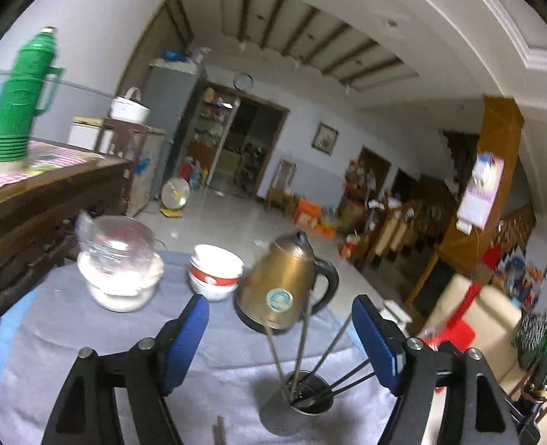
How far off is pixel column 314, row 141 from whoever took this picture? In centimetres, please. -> The camera is separated from pixel column 314, row 141 by 455.8 centimetres.
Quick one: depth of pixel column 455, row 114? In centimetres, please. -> In camera coordinates, pixel column 455, row 114 has a depth of 254.5 centimetres.
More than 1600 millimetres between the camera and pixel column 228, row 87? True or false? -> true
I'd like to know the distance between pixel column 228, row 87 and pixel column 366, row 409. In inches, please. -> The direct distance between pixel column 228, row 87 and pixel column 366, row 409 works out to 188.0 inches.
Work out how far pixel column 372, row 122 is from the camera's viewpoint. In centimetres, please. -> Pixel column 372, row 122 has a depth from the camera of 455.2 centimetres.
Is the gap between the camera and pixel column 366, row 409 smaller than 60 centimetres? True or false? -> true
